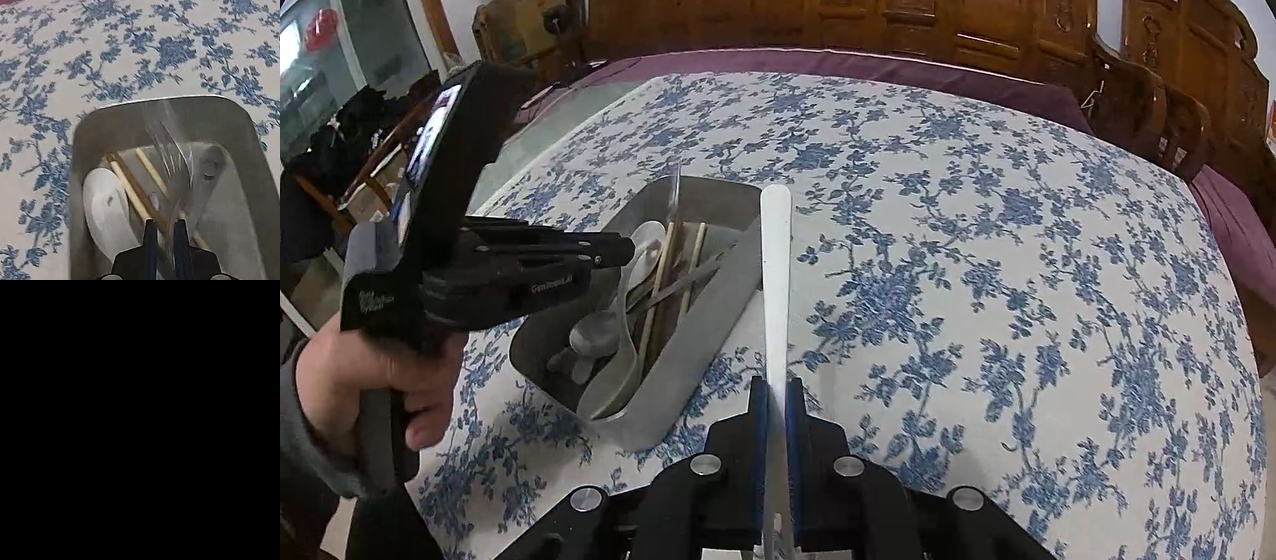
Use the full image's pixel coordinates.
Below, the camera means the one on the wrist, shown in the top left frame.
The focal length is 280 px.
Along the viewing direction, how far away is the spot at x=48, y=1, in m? 0.47 metres or so.
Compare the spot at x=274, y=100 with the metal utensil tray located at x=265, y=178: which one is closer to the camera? The metal utensil tray located at x=265, y=178 is closest.
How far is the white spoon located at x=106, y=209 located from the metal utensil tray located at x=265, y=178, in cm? approx 11 centimetres
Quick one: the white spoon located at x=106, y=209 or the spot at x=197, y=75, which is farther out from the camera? Looks like the spot at x=197, y=75.
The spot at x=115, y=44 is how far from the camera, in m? Estimated at 0.34 metres.
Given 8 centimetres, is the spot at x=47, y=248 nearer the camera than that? No
